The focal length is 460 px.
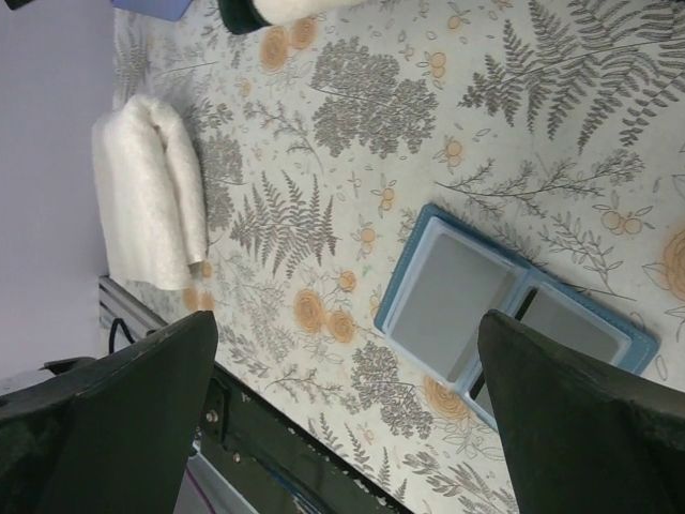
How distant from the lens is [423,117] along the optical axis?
0.316 meters

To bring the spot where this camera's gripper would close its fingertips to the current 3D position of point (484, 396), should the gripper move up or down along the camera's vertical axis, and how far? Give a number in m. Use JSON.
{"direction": "down", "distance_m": 0.068}

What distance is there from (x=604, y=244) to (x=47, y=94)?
0.717m

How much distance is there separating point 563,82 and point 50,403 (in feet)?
0.894

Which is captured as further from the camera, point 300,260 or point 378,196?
point 300,260

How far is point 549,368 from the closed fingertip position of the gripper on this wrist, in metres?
0.069

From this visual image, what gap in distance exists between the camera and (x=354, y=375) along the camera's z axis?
1.251 ft

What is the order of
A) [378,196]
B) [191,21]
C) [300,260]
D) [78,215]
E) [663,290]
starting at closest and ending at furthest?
[663,290] < [378,196] < [300,260] < [191,21] < [78,215]

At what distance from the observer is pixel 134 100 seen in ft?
1.563

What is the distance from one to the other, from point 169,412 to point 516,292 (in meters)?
0.213

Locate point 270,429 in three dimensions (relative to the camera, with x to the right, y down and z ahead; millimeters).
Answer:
(-73, 176, 470)

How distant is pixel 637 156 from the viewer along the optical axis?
0.231 meters

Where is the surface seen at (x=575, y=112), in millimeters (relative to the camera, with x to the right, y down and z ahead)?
(127, -78, 249)

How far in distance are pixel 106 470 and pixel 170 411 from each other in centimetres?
2.9

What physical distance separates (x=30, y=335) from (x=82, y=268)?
5.01 inches

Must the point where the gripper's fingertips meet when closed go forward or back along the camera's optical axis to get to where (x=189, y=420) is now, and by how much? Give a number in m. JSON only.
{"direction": "back", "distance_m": 0.025}

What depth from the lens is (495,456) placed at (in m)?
0.299

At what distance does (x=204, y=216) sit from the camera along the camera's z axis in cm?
52.3

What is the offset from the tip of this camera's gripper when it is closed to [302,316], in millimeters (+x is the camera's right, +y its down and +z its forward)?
(-37, 34, 273)

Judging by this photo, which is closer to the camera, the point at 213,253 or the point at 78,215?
the point at 213,253

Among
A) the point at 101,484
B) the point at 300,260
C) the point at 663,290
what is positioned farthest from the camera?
the point at 300,260

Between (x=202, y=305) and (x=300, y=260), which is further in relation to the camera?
(x=202, y=305)

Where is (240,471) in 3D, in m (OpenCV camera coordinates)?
(-0.114, 0.239, 0.511)

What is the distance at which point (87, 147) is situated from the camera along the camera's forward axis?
699mm

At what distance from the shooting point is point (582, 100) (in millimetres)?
246

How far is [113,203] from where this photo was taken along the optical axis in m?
0.571

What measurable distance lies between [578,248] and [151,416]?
9.18 inches
